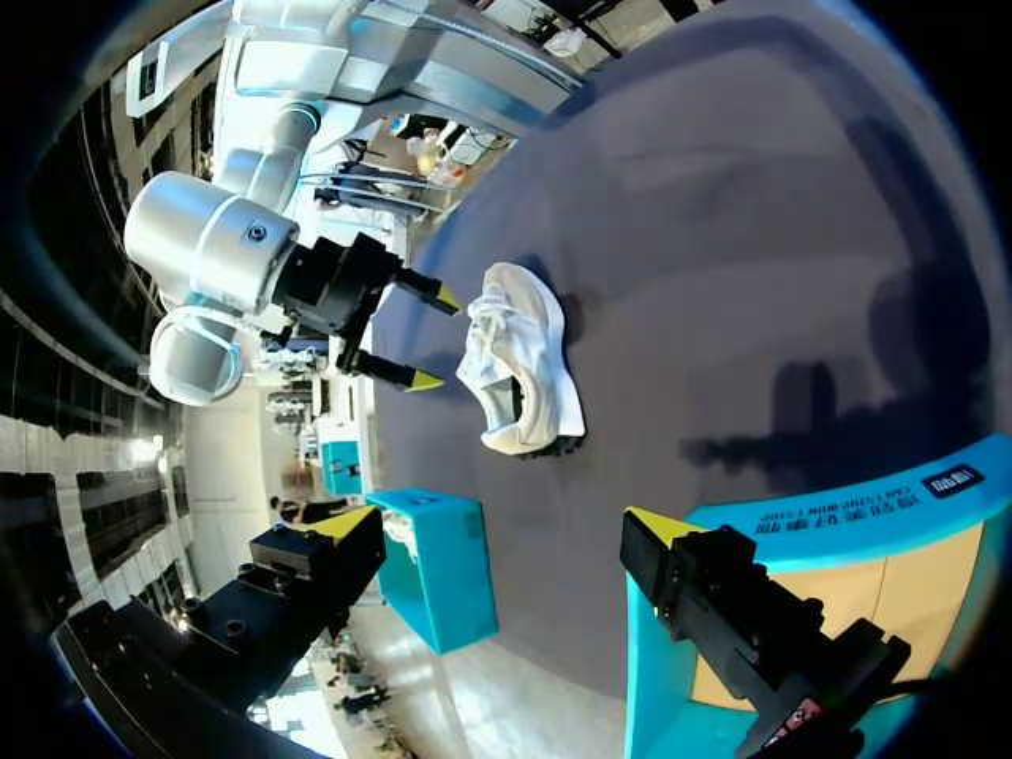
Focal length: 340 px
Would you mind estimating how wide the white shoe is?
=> 0.145 m
